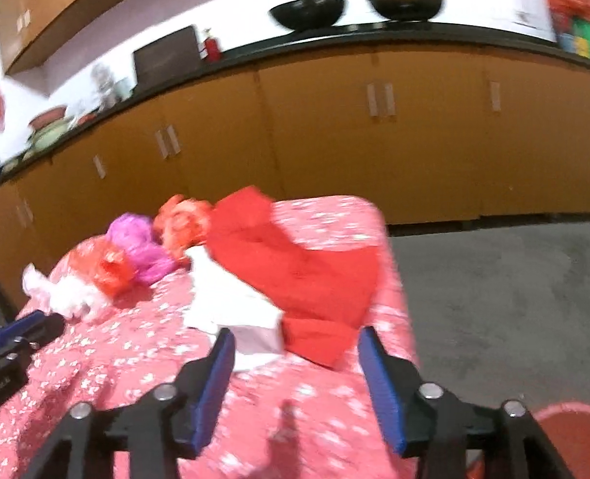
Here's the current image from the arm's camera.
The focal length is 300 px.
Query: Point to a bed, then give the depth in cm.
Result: not visible
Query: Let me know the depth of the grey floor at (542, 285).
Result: about 73.6 cm
